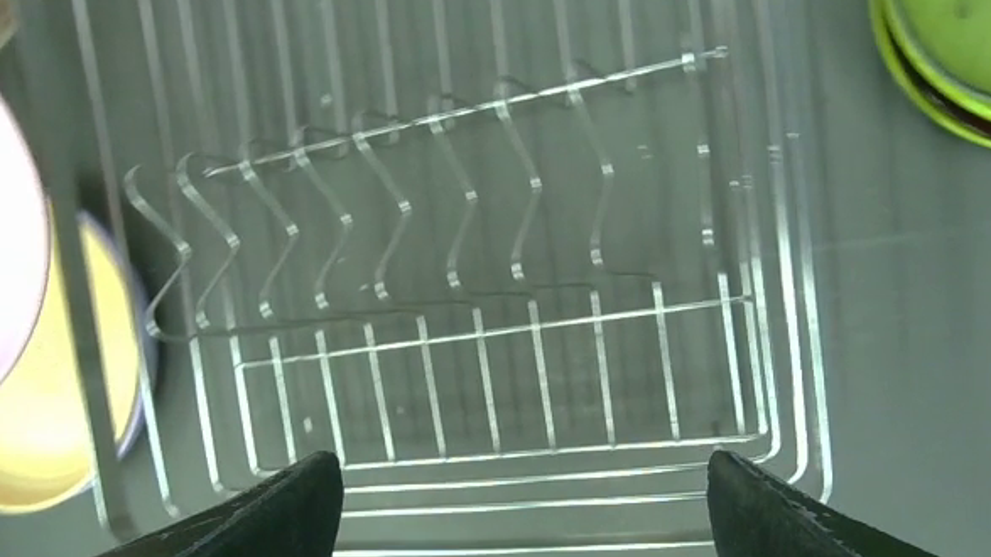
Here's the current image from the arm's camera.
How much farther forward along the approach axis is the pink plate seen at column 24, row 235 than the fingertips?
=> 12.5 cm
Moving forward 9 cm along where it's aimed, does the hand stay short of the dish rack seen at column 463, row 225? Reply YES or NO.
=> YES
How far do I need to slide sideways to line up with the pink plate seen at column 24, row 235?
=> 19.6 cm left
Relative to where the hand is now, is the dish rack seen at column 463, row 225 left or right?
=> left
